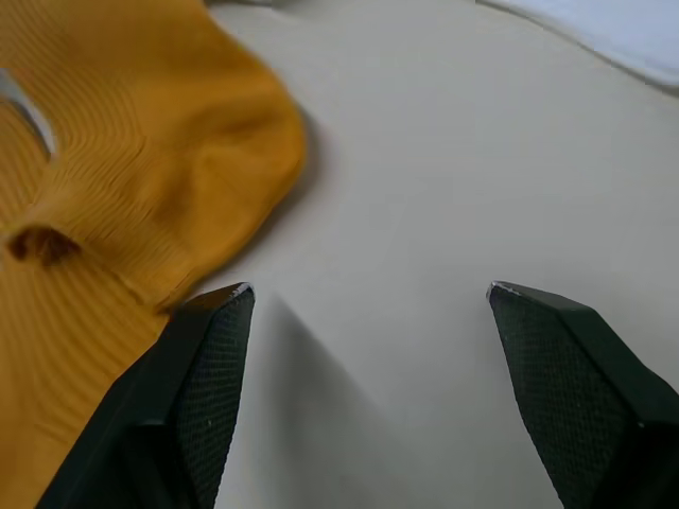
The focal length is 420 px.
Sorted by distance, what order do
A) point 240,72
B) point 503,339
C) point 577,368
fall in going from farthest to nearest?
point 240,72
point 503,339
point 577,368

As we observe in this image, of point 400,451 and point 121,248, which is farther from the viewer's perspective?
point 121,248

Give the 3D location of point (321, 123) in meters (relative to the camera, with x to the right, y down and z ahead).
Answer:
(-0.005, -0.044, 0.140)

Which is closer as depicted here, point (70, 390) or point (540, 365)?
point (540, 365)

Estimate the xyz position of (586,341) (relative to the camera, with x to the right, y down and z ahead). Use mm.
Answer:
(41, 15, 67)

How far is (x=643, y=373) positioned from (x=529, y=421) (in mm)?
25

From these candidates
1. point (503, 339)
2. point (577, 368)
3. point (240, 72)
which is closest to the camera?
point (577, 368)

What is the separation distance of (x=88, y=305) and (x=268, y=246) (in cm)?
5.4

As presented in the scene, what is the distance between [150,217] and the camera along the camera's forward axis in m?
0.125

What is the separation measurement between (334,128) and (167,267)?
6.9 centimetres

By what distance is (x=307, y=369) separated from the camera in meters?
0.106

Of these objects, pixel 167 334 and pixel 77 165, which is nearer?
pixel 167 334

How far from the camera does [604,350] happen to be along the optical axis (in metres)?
0.066

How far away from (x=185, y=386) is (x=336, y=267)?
6.3cm

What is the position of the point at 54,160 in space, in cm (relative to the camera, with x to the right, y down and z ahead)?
(-10.1, -3.3, 14.6)

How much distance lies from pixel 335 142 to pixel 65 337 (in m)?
0.098

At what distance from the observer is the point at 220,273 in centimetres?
12.4

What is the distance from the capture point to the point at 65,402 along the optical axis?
10.6cm

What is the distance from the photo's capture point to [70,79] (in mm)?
158

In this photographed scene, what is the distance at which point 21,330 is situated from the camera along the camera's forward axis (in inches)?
4.48

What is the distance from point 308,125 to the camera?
141mm

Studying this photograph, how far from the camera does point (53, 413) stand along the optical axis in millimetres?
105

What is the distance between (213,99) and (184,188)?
3.5 cm
